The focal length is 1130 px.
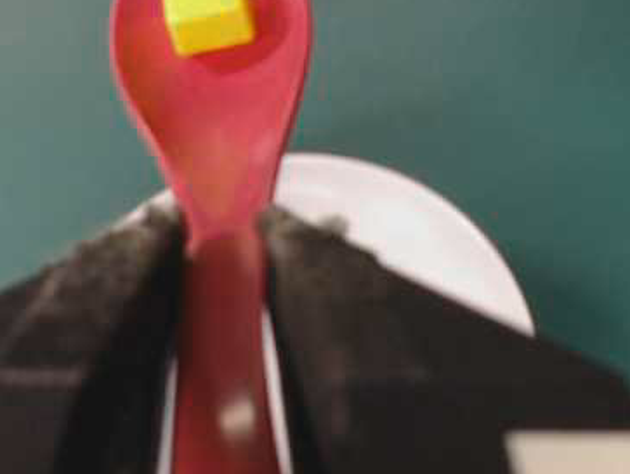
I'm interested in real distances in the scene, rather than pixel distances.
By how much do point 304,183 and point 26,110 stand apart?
0.527ft

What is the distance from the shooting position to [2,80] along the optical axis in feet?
1.606

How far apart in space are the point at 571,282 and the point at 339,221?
3.48 inches

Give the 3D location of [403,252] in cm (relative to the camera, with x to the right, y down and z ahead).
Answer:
(2.9, 0.5, 37.4)

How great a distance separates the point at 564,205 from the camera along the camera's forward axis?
421 mm

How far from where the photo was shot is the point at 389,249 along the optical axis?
0.378m

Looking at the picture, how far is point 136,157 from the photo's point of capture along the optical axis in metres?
0.459

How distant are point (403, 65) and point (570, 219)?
97 mm

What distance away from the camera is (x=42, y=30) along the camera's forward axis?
19.70 inches

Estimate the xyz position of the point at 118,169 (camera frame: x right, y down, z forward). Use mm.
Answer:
(-80, -28, 457)

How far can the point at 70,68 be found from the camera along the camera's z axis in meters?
0.487

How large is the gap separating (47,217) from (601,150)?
0.218 meters

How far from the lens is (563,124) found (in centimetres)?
43.8

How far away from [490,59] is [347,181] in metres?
0.118

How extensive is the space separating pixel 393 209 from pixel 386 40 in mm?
127

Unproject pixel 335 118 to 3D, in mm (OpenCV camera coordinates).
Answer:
(8, -48, 455)

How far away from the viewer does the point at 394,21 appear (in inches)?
18.70

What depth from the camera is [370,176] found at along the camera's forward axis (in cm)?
36.4
